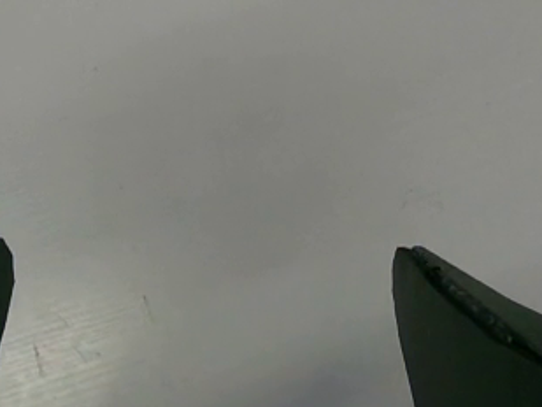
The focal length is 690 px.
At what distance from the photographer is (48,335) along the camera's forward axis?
36.7 centimetres

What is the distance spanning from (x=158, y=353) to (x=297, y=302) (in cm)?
8.2

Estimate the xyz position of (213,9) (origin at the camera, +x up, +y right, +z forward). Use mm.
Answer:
(123, -37, 431)

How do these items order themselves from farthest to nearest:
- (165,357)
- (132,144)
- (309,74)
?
(309,74) → (132,144) → (165,357)

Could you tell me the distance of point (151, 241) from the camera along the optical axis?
38.9 cm

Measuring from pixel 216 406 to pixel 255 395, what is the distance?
0.85 inches

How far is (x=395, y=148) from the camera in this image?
0.427 metres

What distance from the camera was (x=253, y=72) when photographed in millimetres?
424

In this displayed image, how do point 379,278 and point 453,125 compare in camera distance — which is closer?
point 379,278

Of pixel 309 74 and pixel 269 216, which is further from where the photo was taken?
pixel 309 74

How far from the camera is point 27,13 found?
1.345ft

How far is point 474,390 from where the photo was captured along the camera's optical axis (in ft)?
0.344

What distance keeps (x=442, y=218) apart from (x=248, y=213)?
11.8cm

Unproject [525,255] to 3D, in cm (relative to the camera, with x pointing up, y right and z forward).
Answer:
(-3.1, 15.2, 42.3)

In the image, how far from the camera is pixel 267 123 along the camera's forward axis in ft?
1.370

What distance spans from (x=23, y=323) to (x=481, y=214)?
27.4cm

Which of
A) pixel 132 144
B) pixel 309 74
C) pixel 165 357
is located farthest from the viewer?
pixel 309 74

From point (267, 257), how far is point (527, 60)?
220 millimetres

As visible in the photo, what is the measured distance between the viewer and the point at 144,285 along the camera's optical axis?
382mm

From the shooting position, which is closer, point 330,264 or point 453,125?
point 330,264

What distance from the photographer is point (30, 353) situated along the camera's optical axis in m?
0.364

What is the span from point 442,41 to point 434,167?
0.288 feet

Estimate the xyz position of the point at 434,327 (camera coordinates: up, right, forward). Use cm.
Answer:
(-2.2, 2.9, 12.5)
